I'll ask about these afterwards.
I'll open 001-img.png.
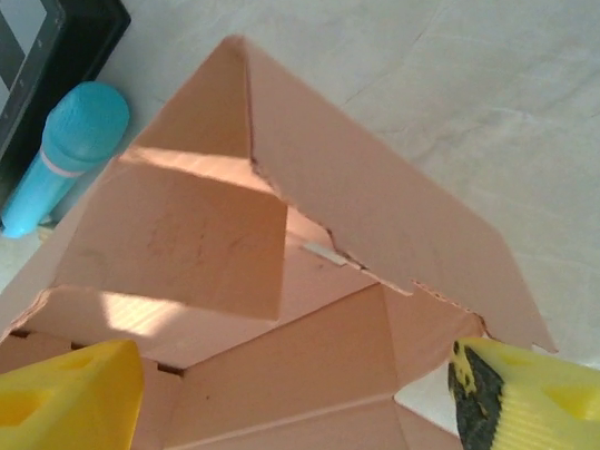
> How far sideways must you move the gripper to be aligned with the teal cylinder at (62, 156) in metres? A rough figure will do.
0.15 left
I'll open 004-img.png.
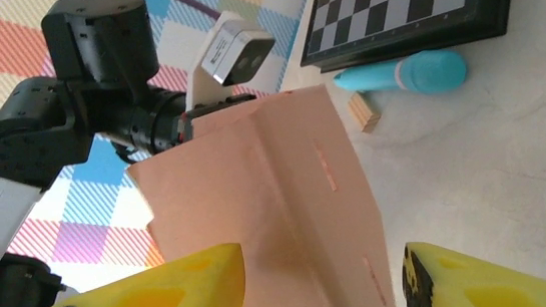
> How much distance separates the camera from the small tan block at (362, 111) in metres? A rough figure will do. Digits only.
0.52
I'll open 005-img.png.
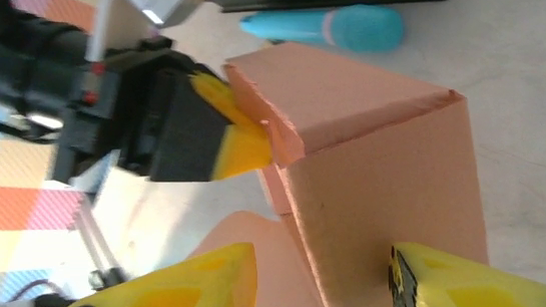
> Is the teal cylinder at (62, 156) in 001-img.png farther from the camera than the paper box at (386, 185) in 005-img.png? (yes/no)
yes
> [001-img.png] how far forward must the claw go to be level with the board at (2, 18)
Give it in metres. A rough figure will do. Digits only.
0.24
